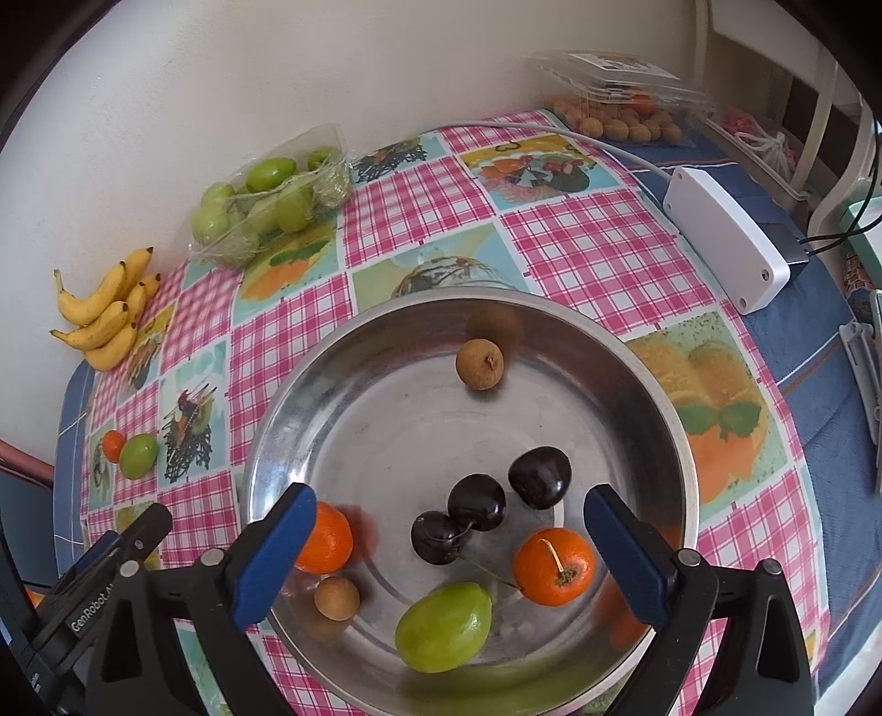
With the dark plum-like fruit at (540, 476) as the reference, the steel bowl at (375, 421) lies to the left in the picture.
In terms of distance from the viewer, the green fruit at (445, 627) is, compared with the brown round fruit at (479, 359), closer.
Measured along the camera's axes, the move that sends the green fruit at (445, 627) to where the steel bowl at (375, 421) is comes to 42 millimetres left, 83 millimetres up and 79 millimetres forward.
